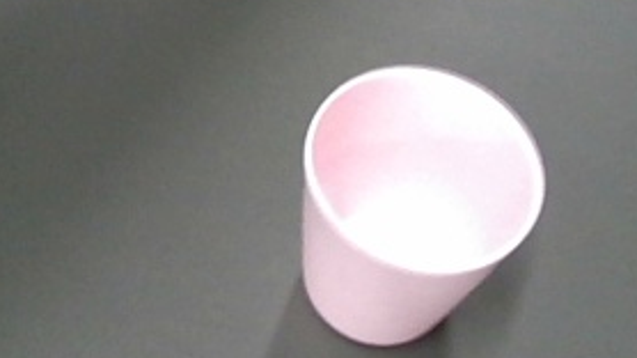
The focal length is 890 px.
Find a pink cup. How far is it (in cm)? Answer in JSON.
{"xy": [425, 170], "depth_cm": 32.9}
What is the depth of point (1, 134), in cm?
36.5
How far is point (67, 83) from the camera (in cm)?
38.5
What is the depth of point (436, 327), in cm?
33.6
